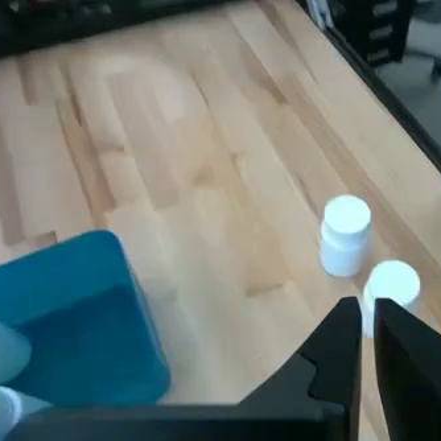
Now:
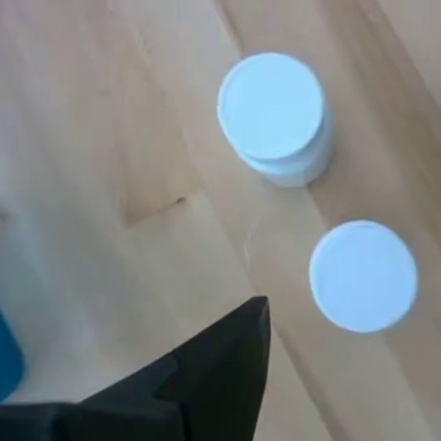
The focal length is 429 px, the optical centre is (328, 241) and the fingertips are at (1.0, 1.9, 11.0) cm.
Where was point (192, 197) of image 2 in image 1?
[285, 283]
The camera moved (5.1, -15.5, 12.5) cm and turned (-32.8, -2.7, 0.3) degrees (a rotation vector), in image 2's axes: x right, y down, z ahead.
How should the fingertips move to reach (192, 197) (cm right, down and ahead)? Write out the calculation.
Same point in image 1: (285, 283)
Lens distortion: small
Corrected for the turn = (285, 283) rotated by (32.8, 2.7, -0.3) degrees = (302, 21)
Shift in y = 21 - 197 = -176 px
Pixels from centre = 21 - 241 = -220 px
Depth = (focal length * move down - pixels from centre * move ahead) / shift = (429 * (-15.5) - (-220) * 12.5) / (-176) = (-6649.5 - (-2750)) / (-176) = -3899.5 / (-176) = 22.2 cm
Right of the camera = (x - centre x) * depth / focal length = (192 - 328) * 22.2 / 429 = -7.0 cm
Down from the camera = (y - centre y) * depth / focal length = (197 - 241) * 22.2 / 429 = -2.3 cm
Offset = (right, down, depth) - fingertips = (-7.0, -2.3, 22.2) - (1.0, 1.9, 11.0) = (-8.0, -4.2, 11.2) cm
Would the fingertips close on that exact spot? no
